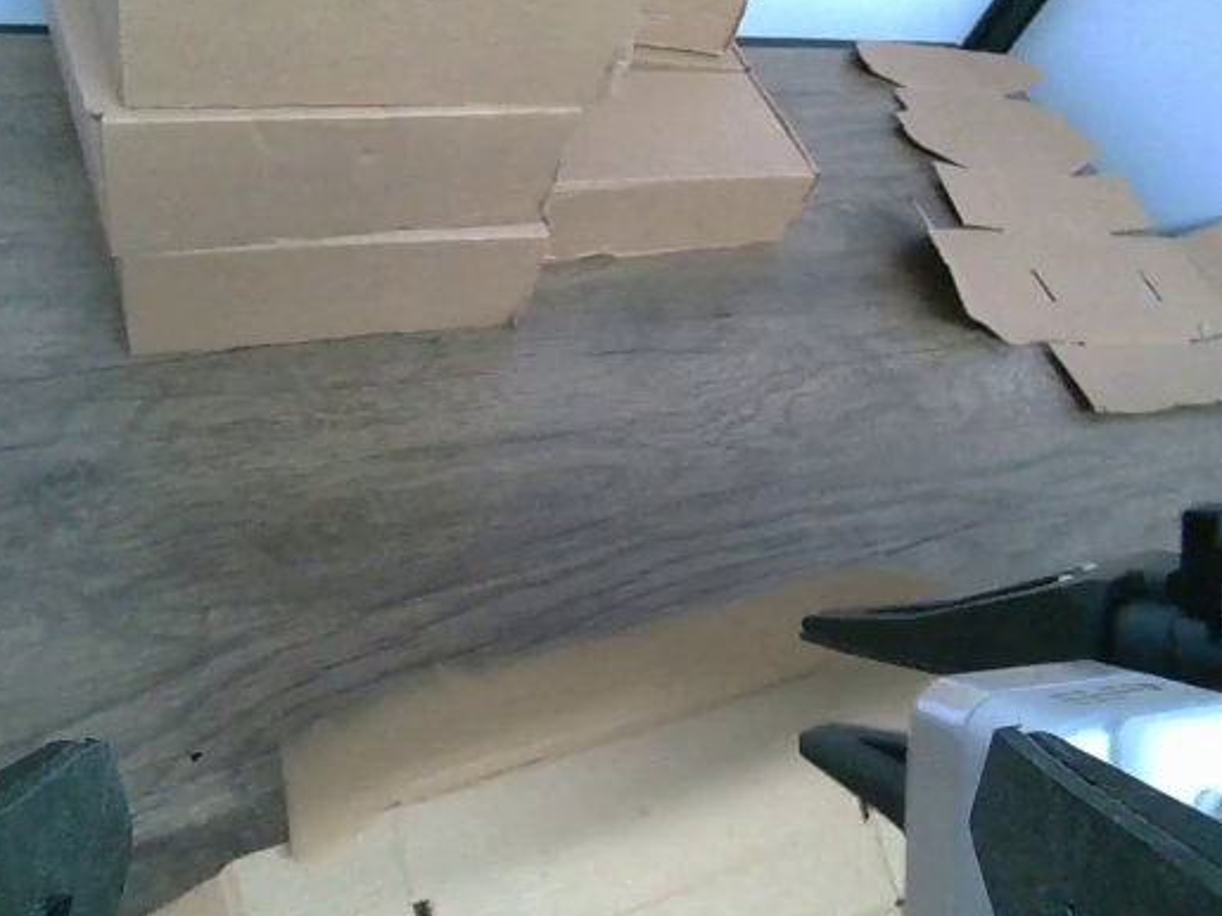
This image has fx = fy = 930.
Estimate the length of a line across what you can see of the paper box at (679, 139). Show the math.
Actual size ≈ 10.5 cm
Edges: (676, 72), (684, 248)
Apparent size = √((684 - 676)² + (248 - 72)²) = 176 px
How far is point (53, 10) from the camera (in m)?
0.34
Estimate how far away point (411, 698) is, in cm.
34.6
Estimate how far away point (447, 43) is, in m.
0.32
